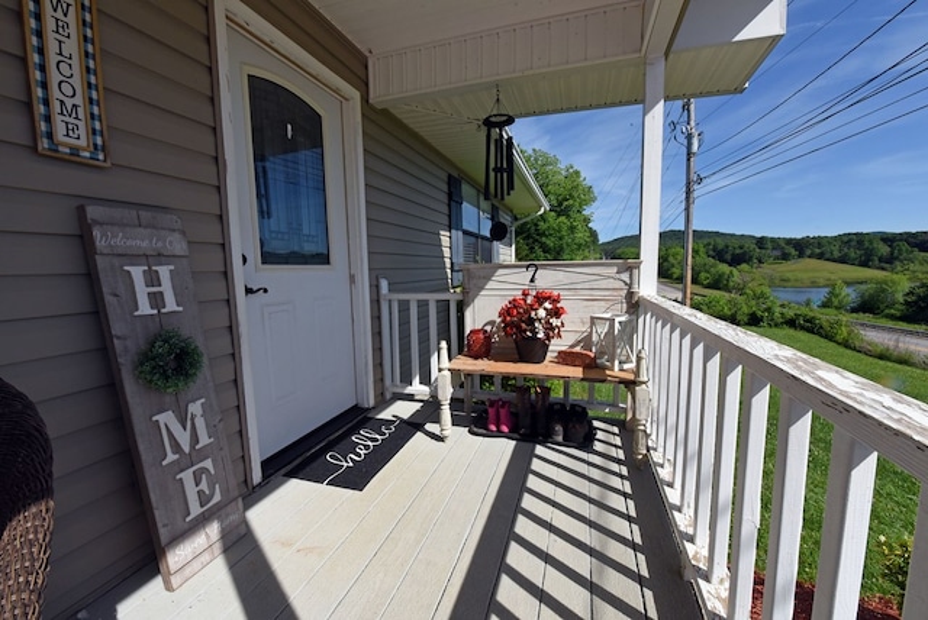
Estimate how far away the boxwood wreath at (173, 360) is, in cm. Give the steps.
Edges: (190, 336), (150, 389)
Real span ≈ 22.1 cm
Span in the image = sqrt((190 - 150)^2 + (389 - 336)^2) = 66 px
Focal length ≈ 410 px
Distance from the camera = focal length * real span / span in the image = 410 * 22.1 / 66 = 137.3 cm
